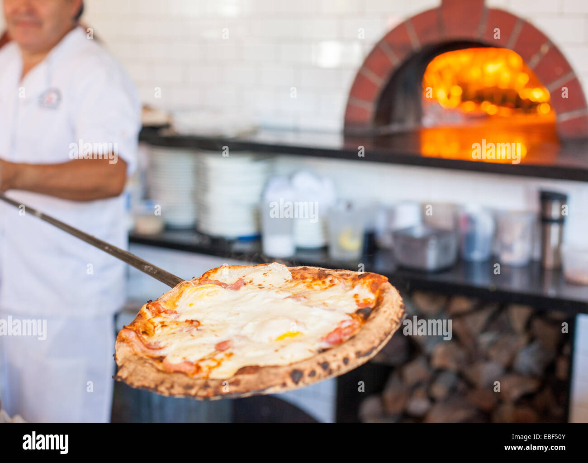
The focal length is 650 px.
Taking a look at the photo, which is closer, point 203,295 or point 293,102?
point 203,295

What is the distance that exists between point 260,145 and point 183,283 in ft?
5.38

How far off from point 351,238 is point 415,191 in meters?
0.45

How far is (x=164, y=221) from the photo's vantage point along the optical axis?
3066 millimetres

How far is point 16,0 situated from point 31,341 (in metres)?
1.09

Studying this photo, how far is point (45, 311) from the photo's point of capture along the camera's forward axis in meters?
2.14

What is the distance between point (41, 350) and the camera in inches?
84.7

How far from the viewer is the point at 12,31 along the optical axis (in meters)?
2.11

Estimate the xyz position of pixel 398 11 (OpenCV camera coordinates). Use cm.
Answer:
(44, -92, 271)

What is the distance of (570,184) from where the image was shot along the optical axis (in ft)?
8.14

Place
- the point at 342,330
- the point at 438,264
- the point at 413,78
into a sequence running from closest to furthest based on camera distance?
1. the point at 342,330
2. the point at 438,264
3. the point at 413,78

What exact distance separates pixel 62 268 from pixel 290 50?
149 cm

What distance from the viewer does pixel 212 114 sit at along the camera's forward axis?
2912 millimetres

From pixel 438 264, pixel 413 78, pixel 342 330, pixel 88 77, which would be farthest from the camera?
pixel 413 78

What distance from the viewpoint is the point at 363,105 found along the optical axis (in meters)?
2.86

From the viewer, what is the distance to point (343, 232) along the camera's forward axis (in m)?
2.56

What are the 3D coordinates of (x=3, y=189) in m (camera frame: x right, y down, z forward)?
(-0.79, -0.11, 1.78)

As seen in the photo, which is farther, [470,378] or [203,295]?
[470,378]

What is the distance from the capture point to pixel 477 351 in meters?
2.56

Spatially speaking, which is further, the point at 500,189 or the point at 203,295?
the point at 500,189

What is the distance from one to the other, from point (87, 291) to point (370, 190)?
135cm

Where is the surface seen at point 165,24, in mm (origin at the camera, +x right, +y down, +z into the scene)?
(-650, -1050, 3295)

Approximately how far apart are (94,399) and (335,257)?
3.41ft
